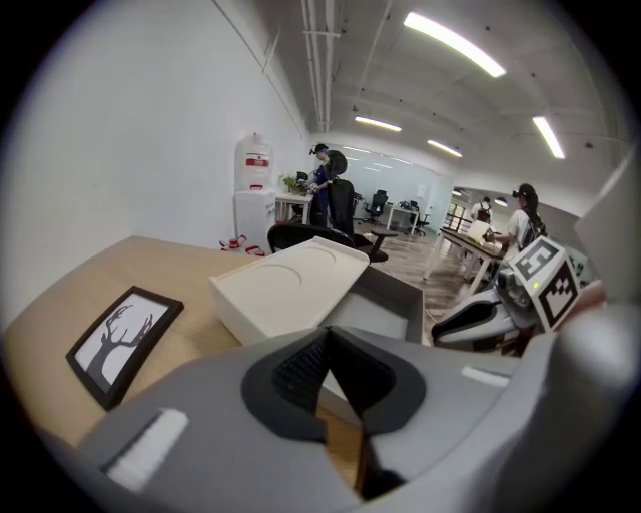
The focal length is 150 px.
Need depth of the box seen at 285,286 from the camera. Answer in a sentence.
It's roughly 196 millimetres from the lens.
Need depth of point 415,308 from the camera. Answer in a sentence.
It's roughly 248 millimetres from the lens.
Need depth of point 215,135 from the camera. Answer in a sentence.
It's roughly 716 millimetres from the lens.
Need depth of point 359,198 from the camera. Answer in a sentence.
It's roughly 4276 millimetres from the lens.
